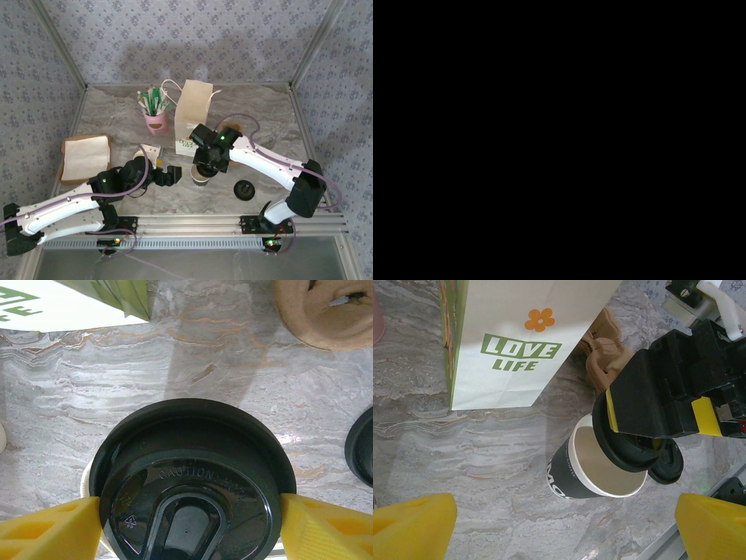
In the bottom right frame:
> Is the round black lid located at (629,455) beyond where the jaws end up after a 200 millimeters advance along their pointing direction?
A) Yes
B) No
B) No
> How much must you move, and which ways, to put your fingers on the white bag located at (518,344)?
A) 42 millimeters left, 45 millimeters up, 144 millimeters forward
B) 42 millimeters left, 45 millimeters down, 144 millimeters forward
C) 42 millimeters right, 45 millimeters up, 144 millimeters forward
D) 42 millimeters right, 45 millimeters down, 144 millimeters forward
A) 42 millimeters left, 45 millimeters up, 144 millimeters forward
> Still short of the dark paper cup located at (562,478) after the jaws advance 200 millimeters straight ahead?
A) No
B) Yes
A) No
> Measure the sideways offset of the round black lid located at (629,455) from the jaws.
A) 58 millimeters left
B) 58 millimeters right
B) 58 millimeters right
